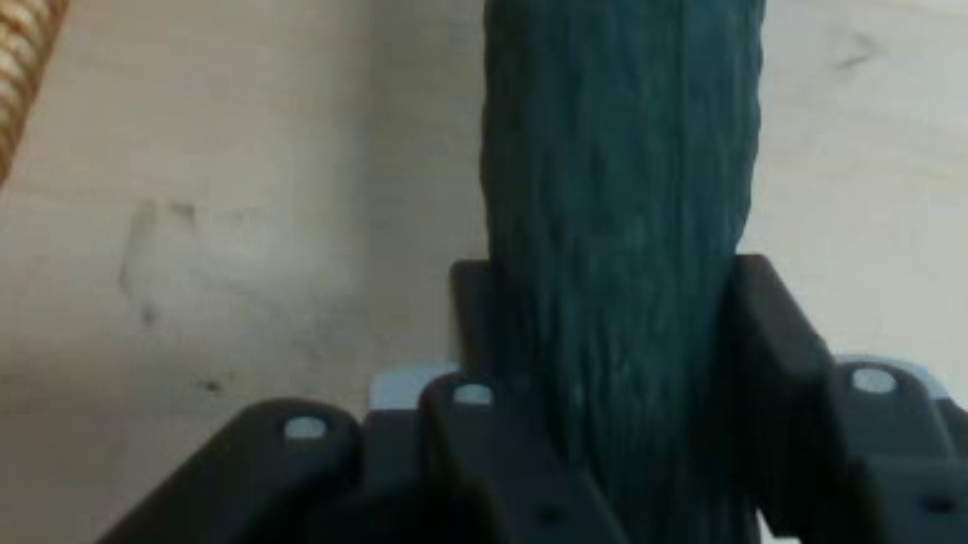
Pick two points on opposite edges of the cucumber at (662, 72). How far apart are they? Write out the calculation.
True size ≈ 3.4 cm
Opposite edges: (485, 67), (759, 76)
Size in pixels = sqrt((759 - 485)^2 + (76 - 67)^2) = 274 px
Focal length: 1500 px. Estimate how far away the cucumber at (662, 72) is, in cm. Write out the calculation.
Distance = focal length * true size / size in pixels = 1500 * 3.4 / 274 = 18.6 cm
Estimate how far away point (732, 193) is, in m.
0.183
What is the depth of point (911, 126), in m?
0.274
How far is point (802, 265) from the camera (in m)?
0.262
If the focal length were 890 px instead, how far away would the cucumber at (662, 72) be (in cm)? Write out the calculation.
Distance = focal length * true size / size in pixels = 890 * 3.4 / 274 = 11.0 cm
